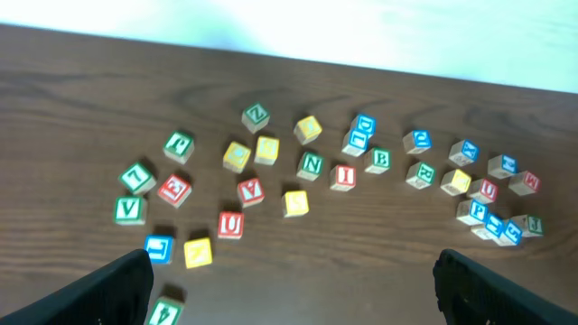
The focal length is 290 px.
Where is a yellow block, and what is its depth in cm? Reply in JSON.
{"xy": [197, 247], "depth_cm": 35.8}
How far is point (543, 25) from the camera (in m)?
0.466
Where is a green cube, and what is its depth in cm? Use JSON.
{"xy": [131, 204], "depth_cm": 35.8}
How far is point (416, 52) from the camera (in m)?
0.521
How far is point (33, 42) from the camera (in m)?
0.427
